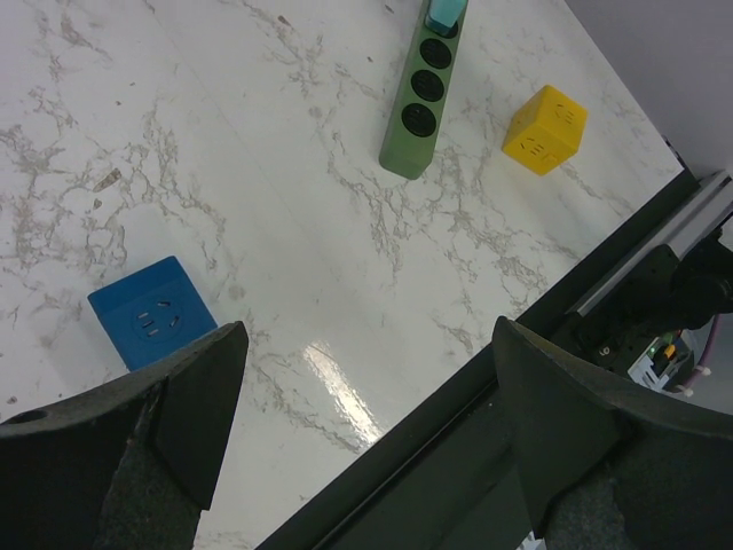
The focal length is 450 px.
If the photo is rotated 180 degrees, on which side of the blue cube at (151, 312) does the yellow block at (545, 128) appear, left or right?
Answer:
left
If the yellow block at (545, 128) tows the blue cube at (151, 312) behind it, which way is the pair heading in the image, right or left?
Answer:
right
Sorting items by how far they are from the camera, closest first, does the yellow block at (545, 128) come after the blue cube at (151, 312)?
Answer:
yes
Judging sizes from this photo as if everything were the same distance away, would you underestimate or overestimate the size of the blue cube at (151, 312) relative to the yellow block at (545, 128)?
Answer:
overestimate
